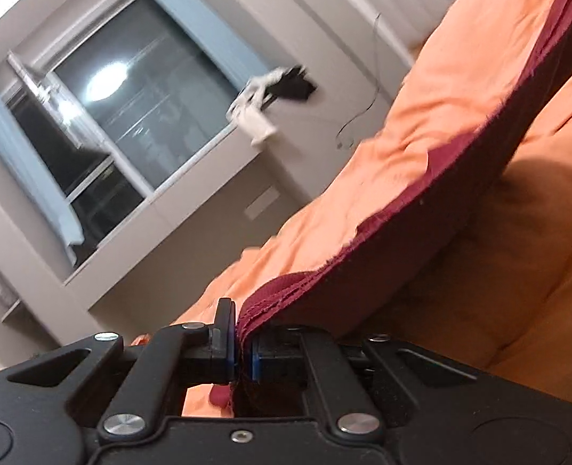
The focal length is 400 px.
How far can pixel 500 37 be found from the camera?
0.65 metres

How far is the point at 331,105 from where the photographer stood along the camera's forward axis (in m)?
2.22

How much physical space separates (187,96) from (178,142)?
375mm

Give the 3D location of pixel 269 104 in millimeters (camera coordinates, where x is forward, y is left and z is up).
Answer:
(2157, 85, 713)

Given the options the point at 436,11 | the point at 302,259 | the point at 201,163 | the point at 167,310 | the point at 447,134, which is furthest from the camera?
the point at 167,310

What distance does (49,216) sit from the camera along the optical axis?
90.91 inches

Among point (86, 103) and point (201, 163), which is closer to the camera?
point (201, 163)

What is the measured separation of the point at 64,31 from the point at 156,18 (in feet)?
2.58

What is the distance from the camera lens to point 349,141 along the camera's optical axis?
2249 mm

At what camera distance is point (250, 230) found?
2721 mm

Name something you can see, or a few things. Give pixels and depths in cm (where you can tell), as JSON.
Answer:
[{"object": "orange bed cover", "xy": [425, 97], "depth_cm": 82.5}, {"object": "dark red garment", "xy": [451, 186]}]

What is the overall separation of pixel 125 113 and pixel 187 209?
1.28 meters

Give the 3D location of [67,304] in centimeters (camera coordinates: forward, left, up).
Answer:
(200.2, 122.5, -42.3)

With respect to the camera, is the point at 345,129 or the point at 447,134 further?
the point at 345,129

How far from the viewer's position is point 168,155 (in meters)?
2.91

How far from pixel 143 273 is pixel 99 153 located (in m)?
0.86

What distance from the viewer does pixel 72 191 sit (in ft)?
8.48

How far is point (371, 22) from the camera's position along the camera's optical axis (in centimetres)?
222.5
